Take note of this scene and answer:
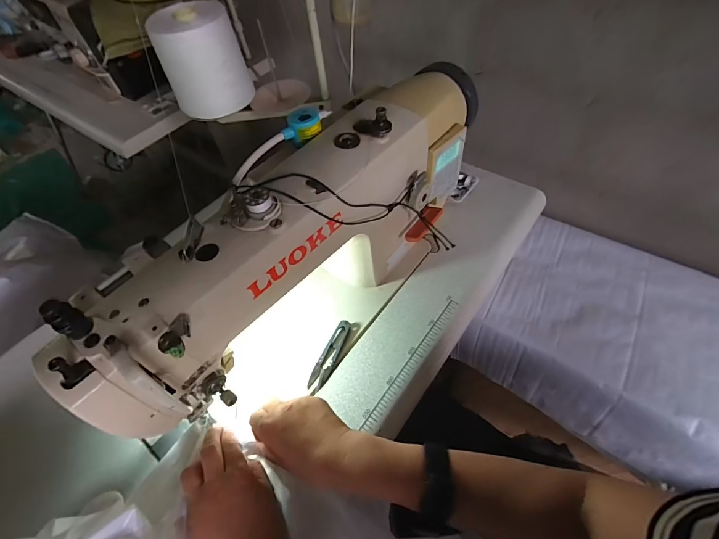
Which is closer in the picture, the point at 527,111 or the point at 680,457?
the point at 680,457

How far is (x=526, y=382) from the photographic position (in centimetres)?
75.7

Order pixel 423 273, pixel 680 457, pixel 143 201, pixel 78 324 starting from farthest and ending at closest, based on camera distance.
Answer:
pixel 143 201 → pixel 680 457 → pixel 423 273 → pixel 78 324

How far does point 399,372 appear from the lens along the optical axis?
0.47 meters

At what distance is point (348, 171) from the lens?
38.8 centimetres

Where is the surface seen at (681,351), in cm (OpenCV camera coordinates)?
(59.7, 15.2, 65.7)

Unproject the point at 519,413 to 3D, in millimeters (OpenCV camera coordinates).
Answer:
(448, 403, 990)

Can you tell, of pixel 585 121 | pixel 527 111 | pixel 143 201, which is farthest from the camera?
pixel 143 201

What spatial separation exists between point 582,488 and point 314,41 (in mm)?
772

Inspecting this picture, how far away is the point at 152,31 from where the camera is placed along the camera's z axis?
61.0cm

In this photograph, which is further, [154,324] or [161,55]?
[161,55]

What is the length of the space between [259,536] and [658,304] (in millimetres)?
828

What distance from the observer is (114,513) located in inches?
12.67

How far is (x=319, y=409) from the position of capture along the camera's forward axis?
38.3 cm

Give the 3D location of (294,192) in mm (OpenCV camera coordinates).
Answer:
(-66, -79, 359)

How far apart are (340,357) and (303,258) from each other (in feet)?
0.59

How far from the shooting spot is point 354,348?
49.1 cm

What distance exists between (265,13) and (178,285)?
1069 millimetres

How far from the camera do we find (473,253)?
58.6 cm

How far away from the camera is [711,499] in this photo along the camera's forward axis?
0.23 m

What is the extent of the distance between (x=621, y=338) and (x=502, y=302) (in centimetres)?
22.4

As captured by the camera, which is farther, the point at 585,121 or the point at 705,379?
the point at 585,121

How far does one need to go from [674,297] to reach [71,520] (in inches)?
39.94
